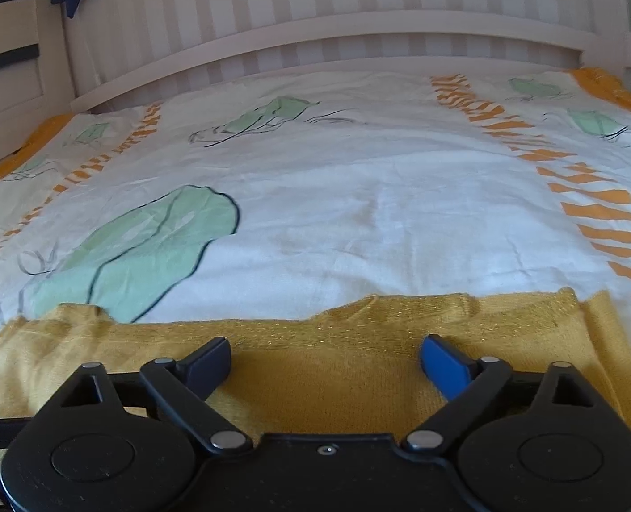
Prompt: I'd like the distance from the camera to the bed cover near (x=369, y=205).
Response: 24.9 cm.

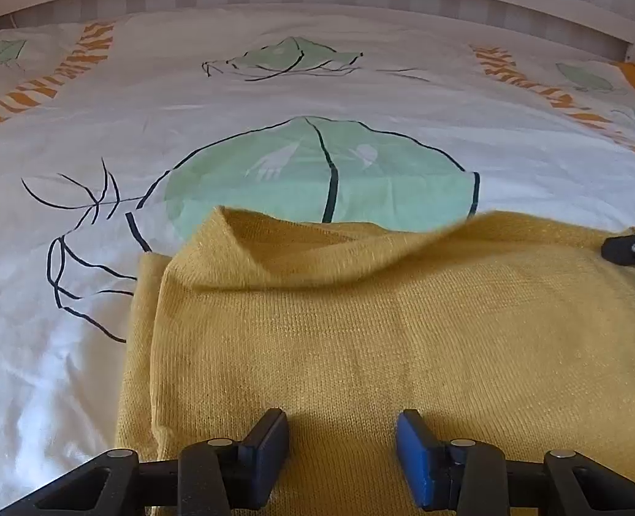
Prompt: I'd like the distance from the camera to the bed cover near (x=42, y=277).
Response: 21.1 cm.

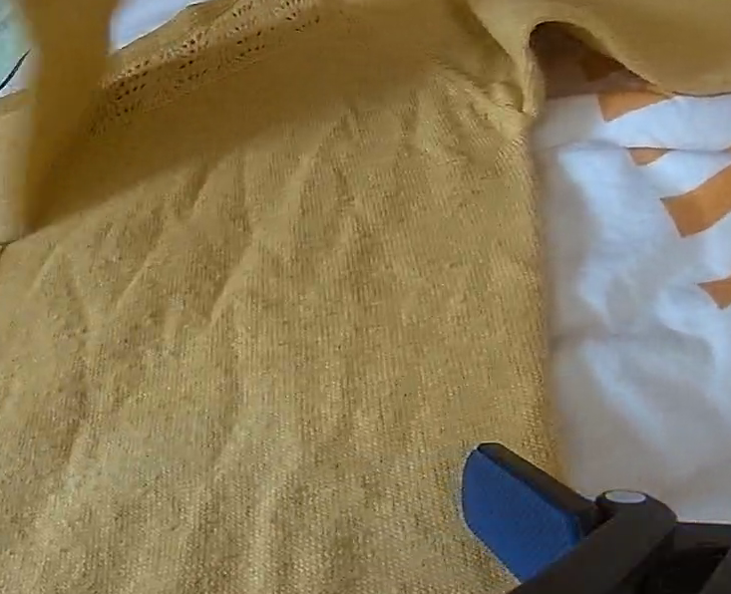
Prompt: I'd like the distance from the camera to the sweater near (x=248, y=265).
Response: 22.8 cm.

